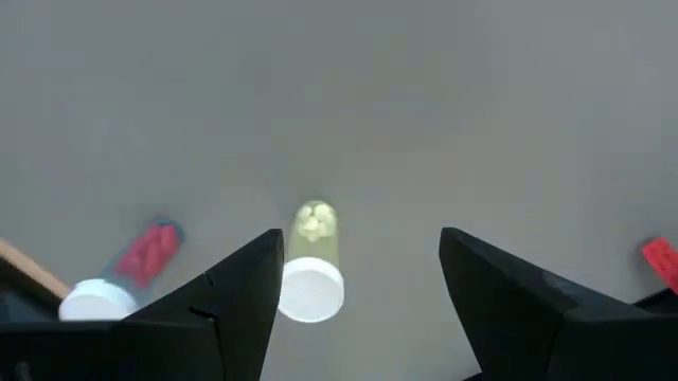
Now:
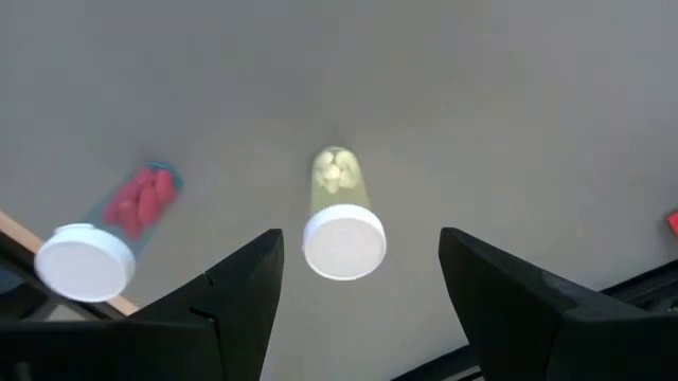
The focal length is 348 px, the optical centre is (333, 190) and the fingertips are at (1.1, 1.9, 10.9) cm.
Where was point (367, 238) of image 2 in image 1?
[328, 288]
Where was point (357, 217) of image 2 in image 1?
[320, 270]
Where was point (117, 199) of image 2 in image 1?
[126, 255]
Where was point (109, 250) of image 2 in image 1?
[117, 302]
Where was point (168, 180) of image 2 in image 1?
[172, 235]
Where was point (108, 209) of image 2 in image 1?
[119, 264]
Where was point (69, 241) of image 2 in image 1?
[86, 295]
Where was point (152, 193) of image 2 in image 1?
[157, 247]
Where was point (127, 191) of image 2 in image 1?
[136, 247]
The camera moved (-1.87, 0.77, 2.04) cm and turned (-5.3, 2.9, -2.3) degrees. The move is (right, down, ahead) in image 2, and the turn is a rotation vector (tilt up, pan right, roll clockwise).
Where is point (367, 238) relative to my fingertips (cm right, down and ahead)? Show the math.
Match in image 1: (328, 288)
Lens distortion: small
Without the rotation = (328, 288) rotated by (5.3, -2.9, 2.3) degrees = (307, 254)
Disparity in x = 307 - 367 = -60 px
Pixels from centre = 307 - 333 = -26 px
Depth = (focal length × move right - pixels from centre × move ahead) / disparity = (348 × (-1.87) - (-26) × 2.04) / (-60) = (-650.76 - (-53.04)) / (-60) = -597.72 / (-60) = 10.0 cm
Right of the camera = (x - centre x) × depth / focal length = (367 - 333) × 10.0 / 348 = 1.0 cm
Down from the camera = (y - centre y) × depth / focal length = (238 - 190) × 10.0 / 348 = 1.4 cm
Offset = (right, down, depth) - fingertips = (1.0, 1.4, 10.0) - (1.1, 1.9, 10.9) = (-0.1, -0.5, -0.9) cm
Between the fingers? yes
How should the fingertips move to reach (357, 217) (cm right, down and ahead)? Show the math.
Match in image 1: (320, 270)
Lens distortion: small
Without the rotation = (320, 270) rotated by (5.3, -2.9, 2.3) degrees = (300, 236)
Disparity in x = 300 - 357 = -57 px
Pixels from centre = 300 - 333 = -33 px
Depth = (focal length × move right - pixels from centre × move ahead) / disparity = (348 × (-1.87) - (-33) × 2.04) / (-57) = (-650.76 - (-67.32)) / (-57) = -583.44 / (-57) = 10.2 cm
Right of the camera = (x - centre x) × depth / focal length = (357 - 333) × 10.2 / 348 = 0.7 cm
Down from the camera = (y - centre y) × depth / focal length = (217 - 190) × 10.2 / 348 = 0.8 cm
Offset = (right, down, depth) - fingertips = (0.7, 0.8, 10.2) - (1.1, 1.9, 10.9) = (-0.4, -1.1, -0.7) cm
Between the fingers? maybe
